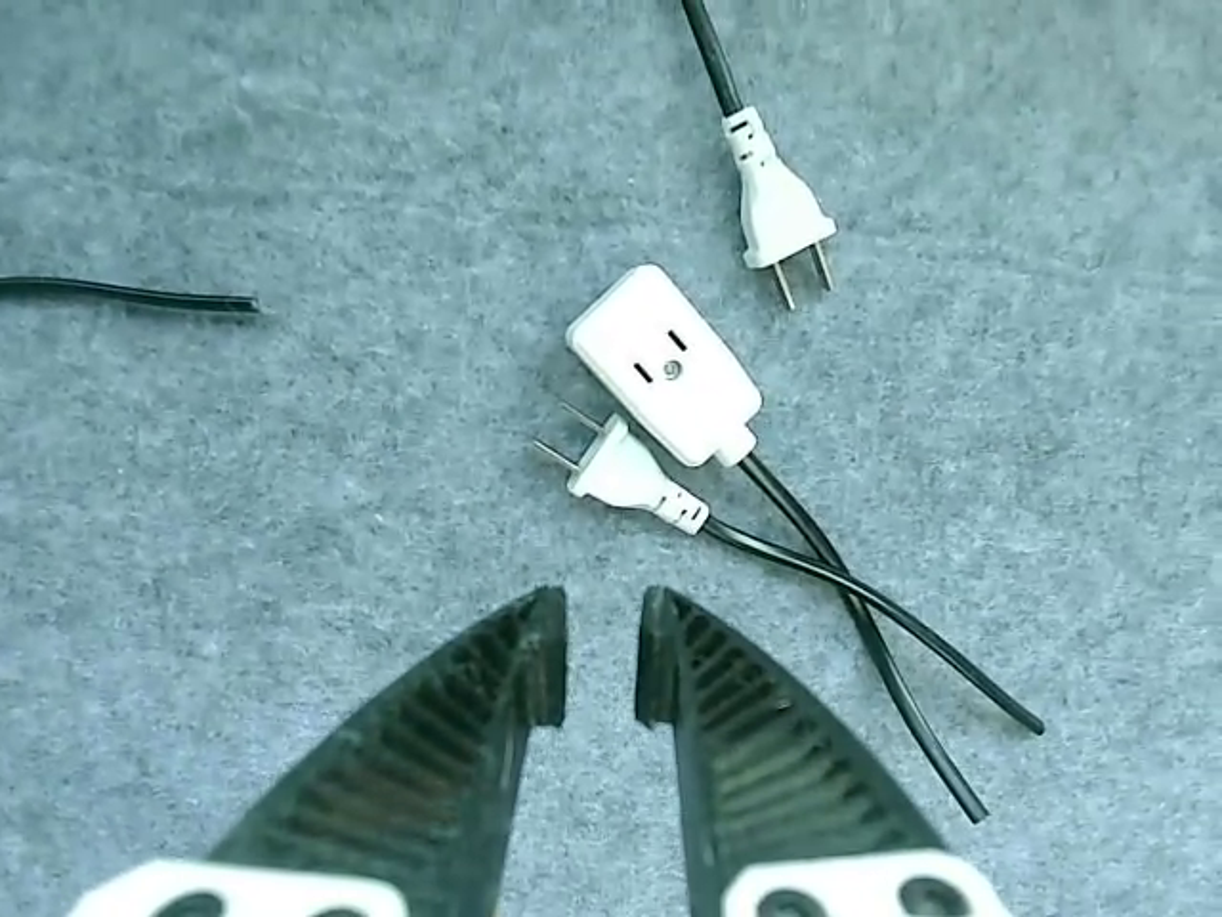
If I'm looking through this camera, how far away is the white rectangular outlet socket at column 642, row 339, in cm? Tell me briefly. Roughly 21.8 cm from the viewpoint.
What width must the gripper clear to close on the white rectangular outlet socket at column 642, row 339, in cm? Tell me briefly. Around 3.0 cm across.
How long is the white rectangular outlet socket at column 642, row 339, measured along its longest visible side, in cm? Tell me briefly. My estimate is 5.7 cm.
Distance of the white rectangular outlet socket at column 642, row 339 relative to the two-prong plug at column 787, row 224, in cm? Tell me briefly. About 5.0 cm, straight-line.
